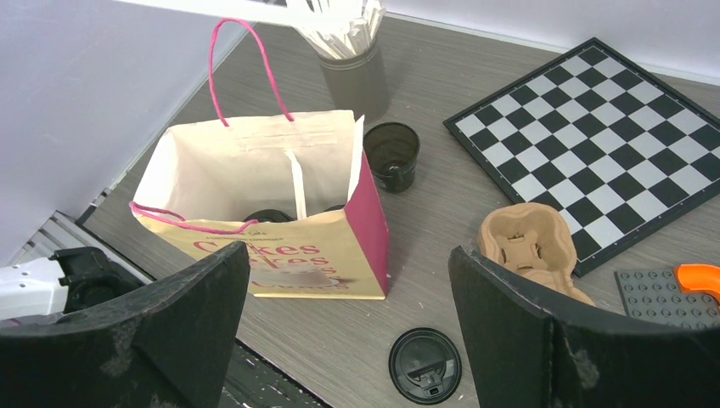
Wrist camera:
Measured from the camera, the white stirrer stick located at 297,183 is 0.438 m away.
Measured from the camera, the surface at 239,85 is 0.804 m away.
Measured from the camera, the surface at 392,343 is 0.509 m away.
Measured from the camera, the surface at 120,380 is 0.068 m away.
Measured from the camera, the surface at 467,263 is 0.126 m away.
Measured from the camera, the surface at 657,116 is 0.553 m away.
